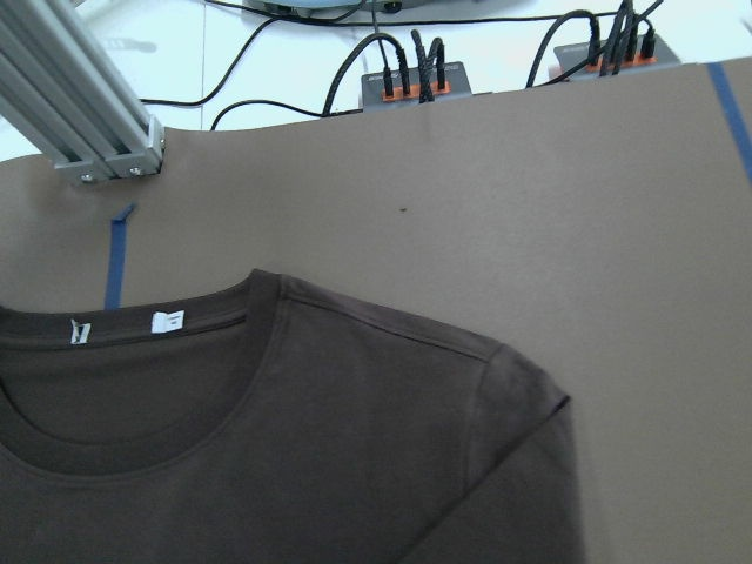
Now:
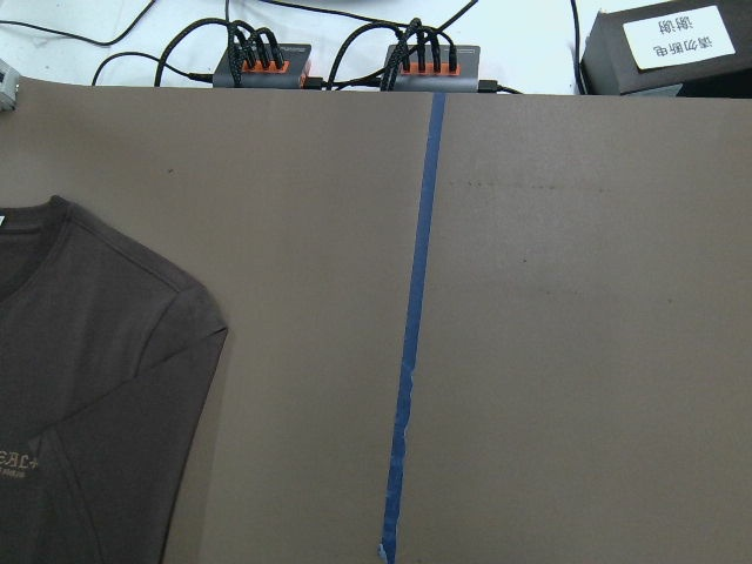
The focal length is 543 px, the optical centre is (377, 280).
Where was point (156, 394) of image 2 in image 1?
[506, 513]
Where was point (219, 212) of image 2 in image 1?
[493, 247]
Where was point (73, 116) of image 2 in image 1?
[243, 168]
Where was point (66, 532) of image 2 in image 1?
out of view
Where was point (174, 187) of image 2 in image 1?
[418, 228]
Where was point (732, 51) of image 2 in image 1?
out of view
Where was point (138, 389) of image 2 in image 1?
[473, 512]
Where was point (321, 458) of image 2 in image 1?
out of view
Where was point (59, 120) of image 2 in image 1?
[225, 176]
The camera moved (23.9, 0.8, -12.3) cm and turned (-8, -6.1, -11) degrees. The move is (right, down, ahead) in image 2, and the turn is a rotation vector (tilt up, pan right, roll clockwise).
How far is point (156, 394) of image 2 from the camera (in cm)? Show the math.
Match in image 1: (506, 513)
Lens distortion: small
Corrected for the turn = (506, 513) rotated by (8, 6.1, 11) degrees = (521, 458)
Shift in x = 521 - 156 = 365 px
Pixels from centre = 521 - 377 = 144 px
Depth = (focal length · move right - pixels from centre · move ahead) / shift = (543 · 23.9 - 144 · (-12.3)) / 365 = (12977.7 - (-1771.2)) / 365 = 14748.9 / 365 = 40.4 cm
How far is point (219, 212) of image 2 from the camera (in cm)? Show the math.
Match in image 1: (493, 247)
Lens distortion: small
Corrected for the turn = (493, 247) rotated by (8, 6.1, 11) degrees = (569, 198)
Shift in x = 569 - 219 = 350 px
Pixels from centre = 569 - 377 = 192 px
Depth = (focal length · move right - pixels from centre · move ahead) / shift = (543 · 23.9 - 192 · (-12.3)) / 350 = (12977.7 - (-2361.6)) / 350 = 15339.3 / 350 = 43.8 cm
